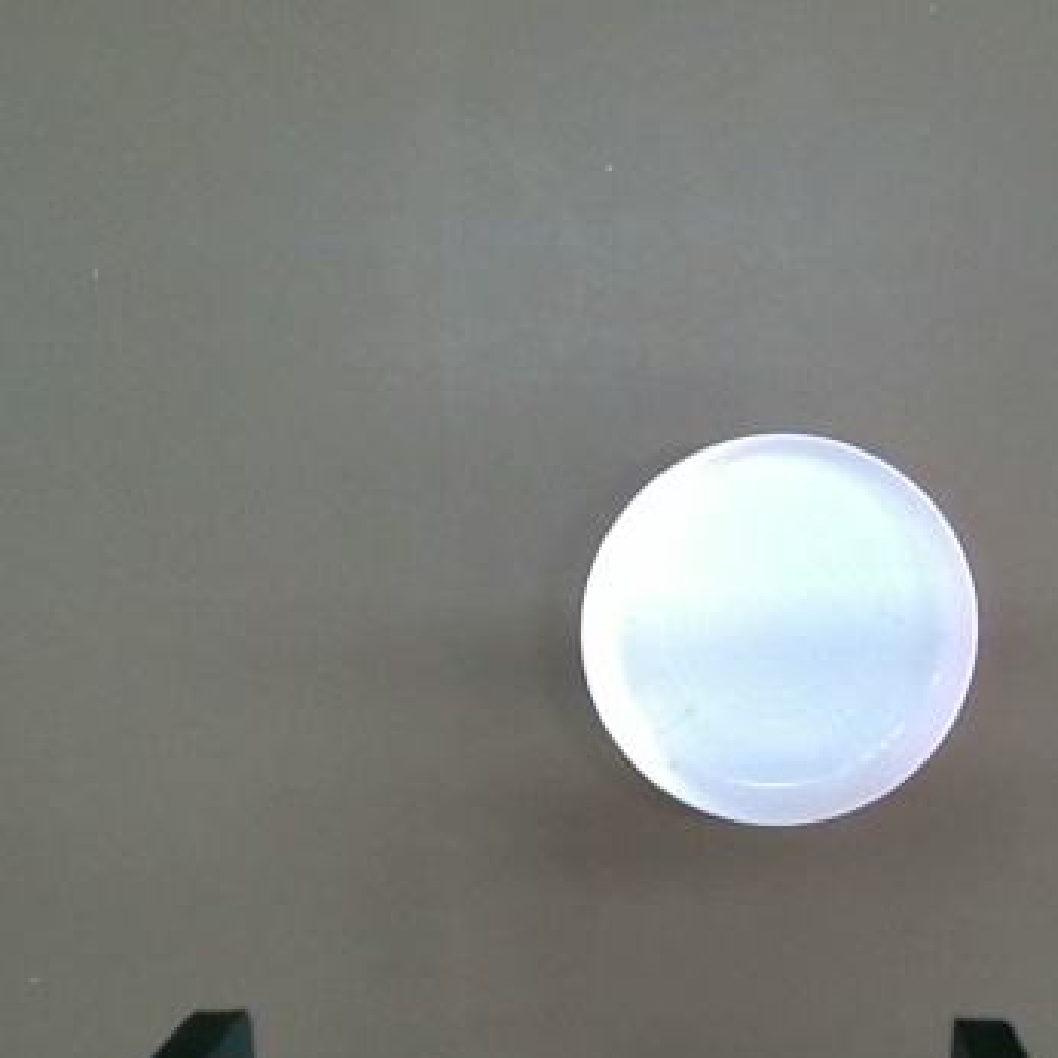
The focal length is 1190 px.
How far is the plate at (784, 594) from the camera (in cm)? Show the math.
Actual span ≈ 18.5 cm
Opposite edges: (582, 629), (976, 629)
Span in pixels = 976 - 582 = 394 px
Depth = focal length * actual span / span in pixels = 1190 * 18.5 / 394 = 55.9 cm
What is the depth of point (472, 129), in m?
0.536
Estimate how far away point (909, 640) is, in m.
0.568
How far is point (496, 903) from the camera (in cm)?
59.1
